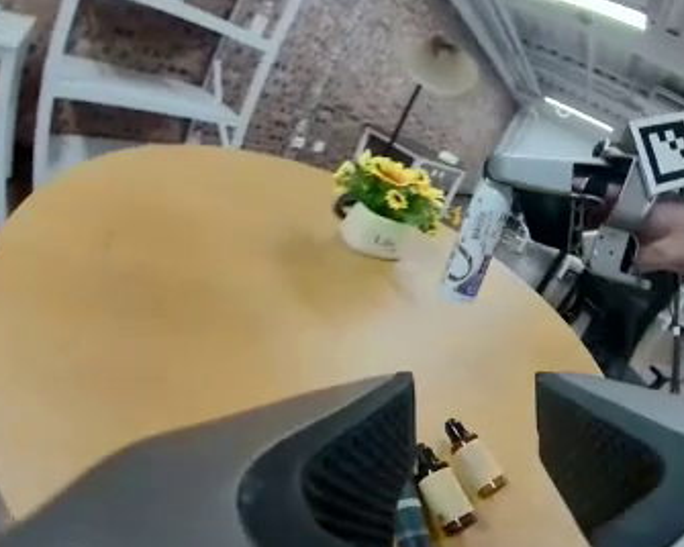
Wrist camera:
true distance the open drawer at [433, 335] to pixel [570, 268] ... Not in frame.
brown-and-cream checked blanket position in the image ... Can't see any brown-and-cream checked blanket.
small bottles (x, y) ... [478, 466]
pixel [672, 94] z-depth ... 1.63 meters.
